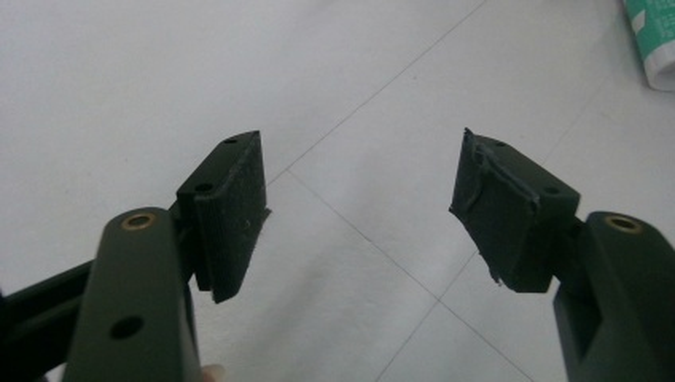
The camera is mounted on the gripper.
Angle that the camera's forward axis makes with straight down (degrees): 28
